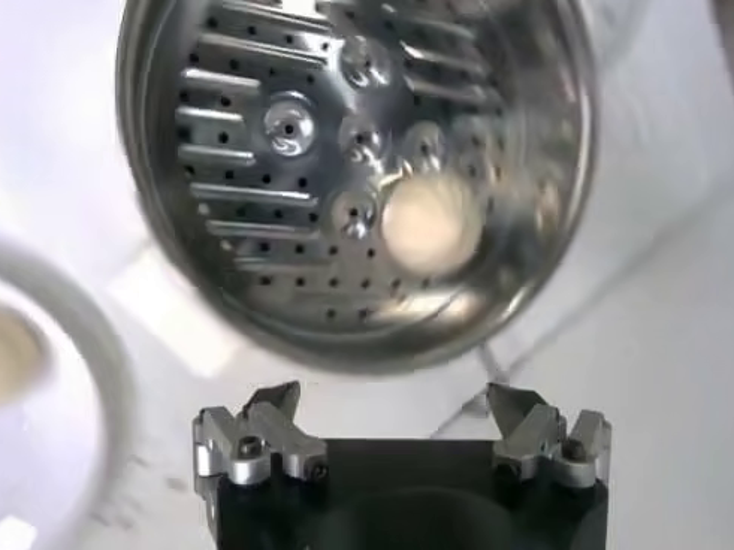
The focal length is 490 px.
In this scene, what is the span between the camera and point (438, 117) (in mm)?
382

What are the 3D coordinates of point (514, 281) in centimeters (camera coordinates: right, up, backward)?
(10.6, -0.5, -35.0)

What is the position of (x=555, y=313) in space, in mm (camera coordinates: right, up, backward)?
(238, -48, -614)

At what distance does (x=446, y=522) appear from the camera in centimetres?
12.7

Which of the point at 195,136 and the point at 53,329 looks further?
the point at 53,329

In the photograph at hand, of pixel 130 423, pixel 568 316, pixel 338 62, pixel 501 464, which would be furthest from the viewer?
pixel 568 316

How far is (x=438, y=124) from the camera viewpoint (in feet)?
1.253

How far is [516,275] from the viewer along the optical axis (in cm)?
35.1

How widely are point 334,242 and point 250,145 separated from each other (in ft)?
0.297

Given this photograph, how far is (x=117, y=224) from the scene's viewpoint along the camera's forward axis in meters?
0.437

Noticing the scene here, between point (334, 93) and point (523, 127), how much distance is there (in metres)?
0.151

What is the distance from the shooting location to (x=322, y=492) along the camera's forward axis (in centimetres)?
14.0

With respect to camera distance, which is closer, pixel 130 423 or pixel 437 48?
pixel 437 48

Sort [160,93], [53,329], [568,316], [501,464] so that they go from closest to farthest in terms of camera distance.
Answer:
[501,464] → [160,93] → [53,329] → [568,316]

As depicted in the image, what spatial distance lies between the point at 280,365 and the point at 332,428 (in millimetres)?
94

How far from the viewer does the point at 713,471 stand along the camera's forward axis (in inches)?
18.06

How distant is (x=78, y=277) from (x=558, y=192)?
1.327ft

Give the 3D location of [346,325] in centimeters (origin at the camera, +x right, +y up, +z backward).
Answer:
(-1.6, -3.8, -37.1)

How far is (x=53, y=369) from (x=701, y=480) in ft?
1.958

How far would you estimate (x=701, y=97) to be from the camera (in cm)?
70.3

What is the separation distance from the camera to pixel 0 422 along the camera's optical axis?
1.346 ft

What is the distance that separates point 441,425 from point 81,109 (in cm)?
49.1

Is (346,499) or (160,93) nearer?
(346,499)
